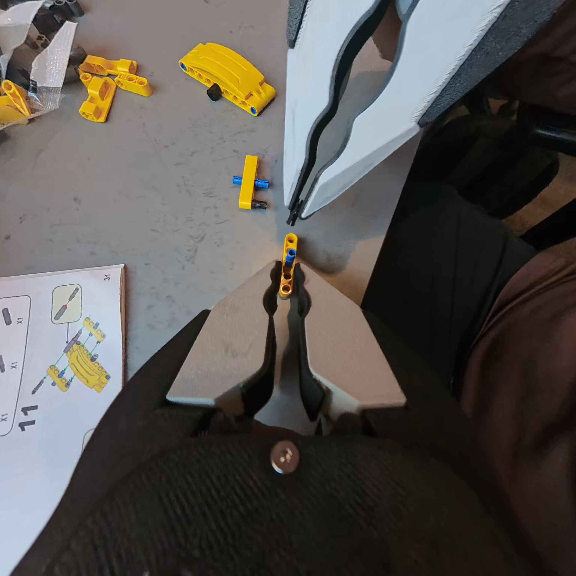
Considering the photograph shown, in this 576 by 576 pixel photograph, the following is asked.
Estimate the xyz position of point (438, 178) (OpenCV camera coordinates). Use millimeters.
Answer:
(398, -289, 640)

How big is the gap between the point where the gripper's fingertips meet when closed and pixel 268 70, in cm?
16.4

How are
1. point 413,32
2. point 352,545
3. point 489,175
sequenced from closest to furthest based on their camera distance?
point 352,545 < point 413,32 < point 489,175

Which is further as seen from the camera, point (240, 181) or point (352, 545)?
point (240, 181)

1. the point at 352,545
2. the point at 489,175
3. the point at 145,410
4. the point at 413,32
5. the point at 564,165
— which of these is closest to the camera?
the point at 352,545

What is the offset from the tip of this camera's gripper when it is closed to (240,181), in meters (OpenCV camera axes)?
(-0.031, -0.056, 0.009)

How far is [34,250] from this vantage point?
0.14 metres

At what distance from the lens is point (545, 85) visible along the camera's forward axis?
0.606ft

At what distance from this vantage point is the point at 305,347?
0.08 metres

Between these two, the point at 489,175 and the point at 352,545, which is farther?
the point at 489,175

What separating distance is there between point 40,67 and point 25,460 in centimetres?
23.2

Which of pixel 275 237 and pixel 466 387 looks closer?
pixel 275 237

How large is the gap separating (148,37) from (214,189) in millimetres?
145

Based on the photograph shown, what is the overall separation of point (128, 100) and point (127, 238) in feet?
0.36

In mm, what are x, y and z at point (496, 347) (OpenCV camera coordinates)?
(190, 54, 219)

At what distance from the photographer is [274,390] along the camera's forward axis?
0.14m

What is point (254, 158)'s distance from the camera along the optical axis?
16.3 cm

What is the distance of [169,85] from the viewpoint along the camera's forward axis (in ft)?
0.59

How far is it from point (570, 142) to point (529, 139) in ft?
0.09

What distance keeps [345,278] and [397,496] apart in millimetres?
121

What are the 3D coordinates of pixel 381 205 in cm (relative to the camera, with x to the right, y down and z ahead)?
(6.6, -5.8, 17.1)

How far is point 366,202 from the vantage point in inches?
6.72

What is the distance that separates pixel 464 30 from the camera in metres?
0.08

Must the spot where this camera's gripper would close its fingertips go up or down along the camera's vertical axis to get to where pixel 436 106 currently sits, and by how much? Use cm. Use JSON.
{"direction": "up", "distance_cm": 5.4}

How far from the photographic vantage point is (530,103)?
8.04 inches

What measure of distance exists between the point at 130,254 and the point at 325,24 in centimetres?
14.7

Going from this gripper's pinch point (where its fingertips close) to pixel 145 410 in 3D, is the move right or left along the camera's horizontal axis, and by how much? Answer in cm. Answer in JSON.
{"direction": "left", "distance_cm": 3.6}
